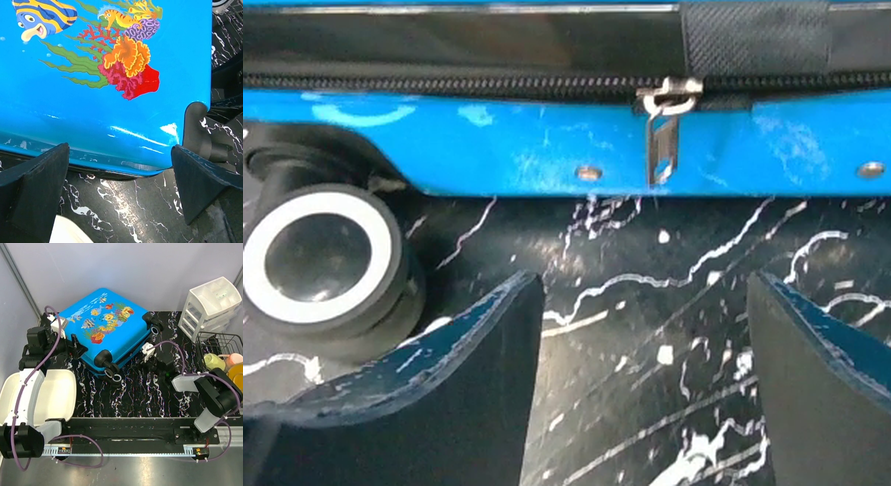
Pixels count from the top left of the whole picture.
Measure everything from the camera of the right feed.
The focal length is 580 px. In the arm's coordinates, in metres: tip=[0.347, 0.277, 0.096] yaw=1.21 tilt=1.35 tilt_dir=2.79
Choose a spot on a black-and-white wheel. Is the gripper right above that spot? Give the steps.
Black-and-white wheel: at (324, 267)
Where the gripper would land: (656, 361)
Offset right in the image ≈ -0.108 m
Offset up in the image ≈ 0.022 m
Image right, in the arm's axes = (cos(yaw), sin(yaw)) = (cos(1.21), sin(1.21)) = (0.353, 0.936)
Image up, in the arm's axes = (-sin(yaw), cos(yaw)) = (-0.936, 0.353)
Move = offset right × image right + offset up × image up = -0.108 × (0.353, 0.936) + 0.022 × (-0.936, 0.353) = (-0.059, -0.093) m
Goal = tip + move = (0.347, 0.277) + (-0.059, -0.093) = (0.288, 0.184) m
Length of the move = √((-0.059)² + (-0.093)²) = 0.110 m
Lined up (within 0.02 m)? 0.110 ≥ 0.02, so no
